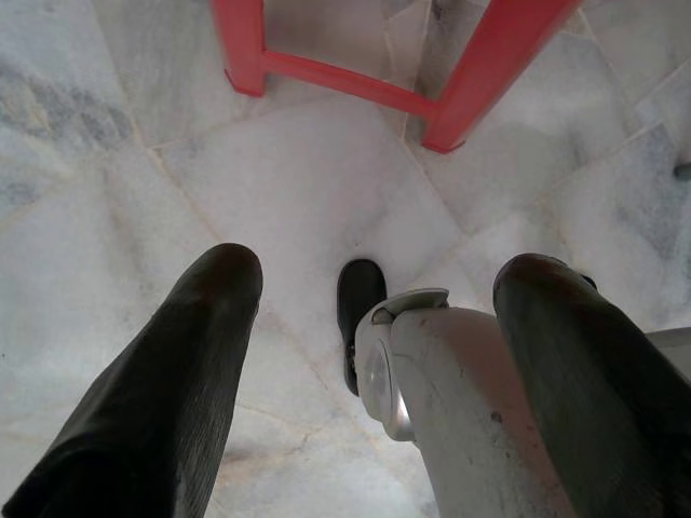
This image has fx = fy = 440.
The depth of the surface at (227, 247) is 0.100 metres.
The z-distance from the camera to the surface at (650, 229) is 0.647 metres.
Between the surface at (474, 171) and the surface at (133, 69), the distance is 0.486 metres.
